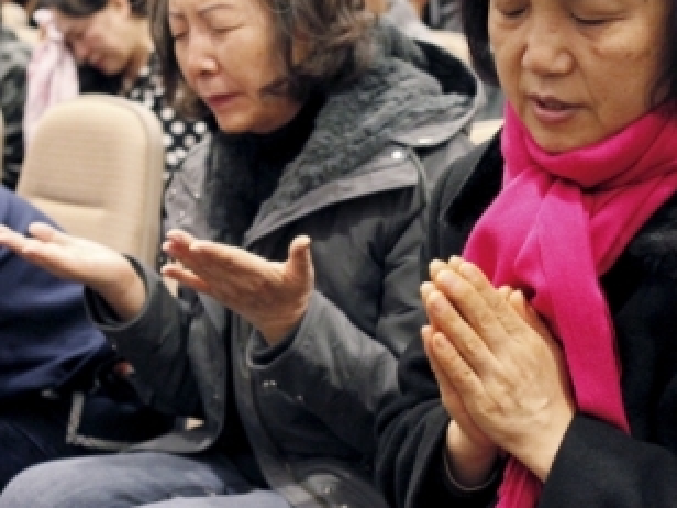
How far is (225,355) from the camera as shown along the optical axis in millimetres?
1795

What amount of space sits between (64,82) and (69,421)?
1927 mm

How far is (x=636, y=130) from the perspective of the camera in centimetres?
116

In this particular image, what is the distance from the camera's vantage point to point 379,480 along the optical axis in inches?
55.0

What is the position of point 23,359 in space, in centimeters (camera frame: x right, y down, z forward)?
(-46, 15, 198)

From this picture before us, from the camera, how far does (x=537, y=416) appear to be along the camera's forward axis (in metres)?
1.16

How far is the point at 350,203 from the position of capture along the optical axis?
1.70 m

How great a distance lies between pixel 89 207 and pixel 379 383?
1.17m

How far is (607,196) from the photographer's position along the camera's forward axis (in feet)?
3.95

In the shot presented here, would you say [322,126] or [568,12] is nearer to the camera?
[568,12]

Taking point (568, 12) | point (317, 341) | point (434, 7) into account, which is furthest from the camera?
point (434, 7)

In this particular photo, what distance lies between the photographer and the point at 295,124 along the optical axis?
188cm

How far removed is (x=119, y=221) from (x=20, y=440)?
664mm

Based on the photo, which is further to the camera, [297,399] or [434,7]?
[434,7]

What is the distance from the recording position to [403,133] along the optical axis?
1748 mm

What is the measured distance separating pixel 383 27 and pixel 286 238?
36 cm

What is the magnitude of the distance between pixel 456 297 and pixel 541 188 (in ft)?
0.48

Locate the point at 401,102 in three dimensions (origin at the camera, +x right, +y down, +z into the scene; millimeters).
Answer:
(79, -193, 1783)

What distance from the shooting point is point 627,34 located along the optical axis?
1149 mm

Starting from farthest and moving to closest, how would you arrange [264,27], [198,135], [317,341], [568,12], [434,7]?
1. [434,7]
2. [198,135]
3. [264,27]
4. [317,341]
5. [568,12]

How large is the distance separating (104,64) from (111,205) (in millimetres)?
1309

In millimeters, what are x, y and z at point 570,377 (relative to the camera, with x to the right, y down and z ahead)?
(198, 106, 1199)
